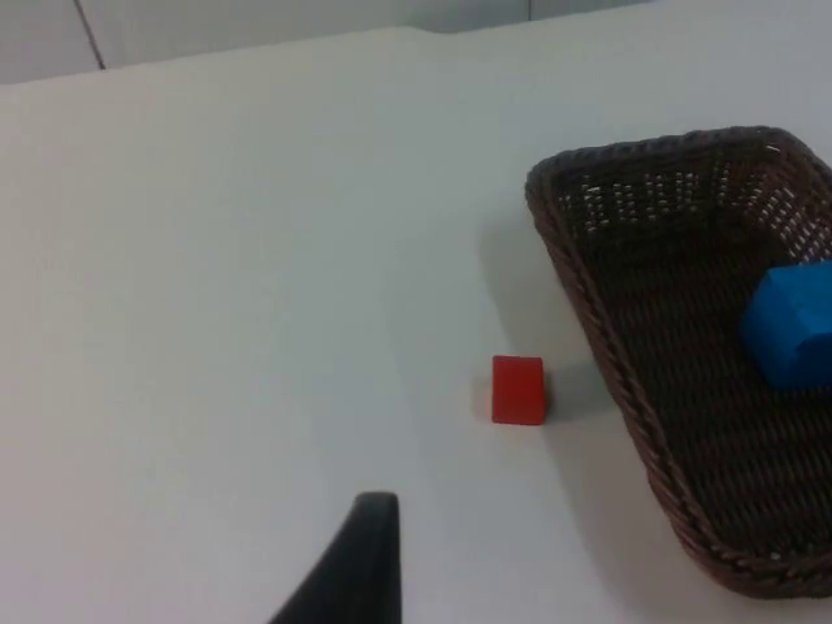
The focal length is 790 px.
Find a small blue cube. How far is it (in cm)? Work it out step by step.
Position in the image: (787, 319)
Endpoints: (785, 267), (785, 389)
Size in pixels = 389 - 267 = 122 px
Physical size ≈ 6.8 cm
Depth = focal length × physical size / size in pixels = 790 × 6.8 / 122 = 44.0 cm
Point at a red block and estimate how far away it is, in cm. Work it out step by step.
Position in the image: (518, 393)
Endpoints: (518, 424), (520, 358)
Size in pixels = √((520 - 518)² + (424 - 358)²) = 66 px
Physical size ≈ 3.8 cm
Depth = focal length × physical size / size in pixels = 790 × 3.8 / 66 = 45.5 cm
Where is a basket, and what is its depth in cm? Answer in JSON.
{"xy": [663, 230], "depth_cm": 54.2}
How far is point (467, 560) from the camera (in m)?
0.408
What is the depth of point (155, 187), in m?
0.600
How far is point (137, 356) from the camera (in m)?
0.497
